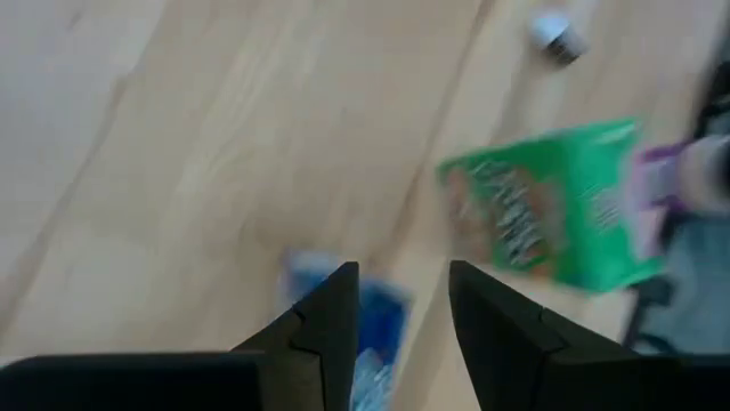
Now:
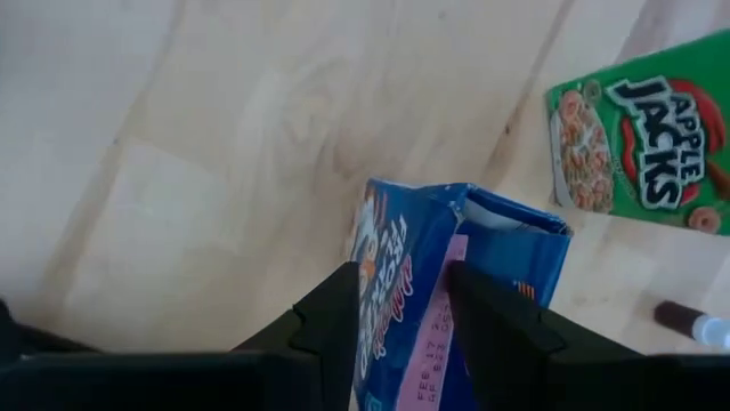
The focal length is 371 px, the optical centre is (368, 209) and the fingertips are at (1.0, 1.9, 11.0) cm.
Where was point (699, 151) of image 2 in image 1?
[530, 223]
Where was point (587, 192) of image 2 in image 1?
[472, 250]
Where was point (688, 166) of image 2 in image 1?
[527, 233]
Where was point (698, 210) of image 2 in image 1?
[537, 266]
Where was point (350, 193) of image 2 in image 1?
[272, 262]
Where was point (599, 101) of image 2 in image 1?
[470, 179]
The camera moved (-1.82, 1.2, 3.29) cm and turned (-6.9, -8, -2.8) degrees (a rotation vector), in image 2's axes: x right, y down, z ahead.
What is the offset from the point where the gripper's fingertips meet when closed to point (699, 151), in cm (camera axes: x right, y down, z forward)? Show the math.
Same point in image 1: (530, 223)
Lens distortion: small
Corrected for the turn = (530, 223) rotated by (6.9, 8, 2.8) degrees = (597, 187)
Parallax in x = 597 - 699 = -102 px
Pixels from centre = 597 - 368 = 229 px
Depth = (focal length × move right - pixels from centre × move ahead) / parallax = (371 × (-1.82) - 229 × 3.29) / (-102) = (-675.22 - 753.41) / (-102) = -1428.63 / (-102) = 14.0 cm
Right of the camera ≈ 12.7 cm
Down from the camera ≈ -2.2 cm
From the fingertips = (right, down, depth) - fingertips = (12.7, -2.2, 14.0) - (1.0, 1.9, 11.0) = (11.7, -4.1, 3.0) cm
Between the fingers? no
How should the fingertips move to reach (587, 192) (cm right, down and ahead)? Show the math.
Same point in image 1: (472, 250)
Lens distortion: small
Corrected for the turn = (472, 250) rotated by (6.9, 8, 2.8) degrees = (528, 213)
Parallax in x = 528 - 587 = -59 px
Pixels from centre = 528 - 368 = 160 px
Depth = (focal length × move right - pixels from centre × move ahead) / parallax = (371 × (-1.82) - 160 × 3.29) / (-59) = (-675.22 - 526.4) / (-59) = -1201.62 / (-59) = 20.4 cm
Right of the camera ≈ 12.3 cm
Down from the camera ≈ -0.9 cm
From the fingertips = (right, down, depth) - fingertips = (12.3, -0.9, 20.4) - (1.0, 1.9, 11.0) = (11.3, -2.8, 9.4) cm
Between the fingers? no
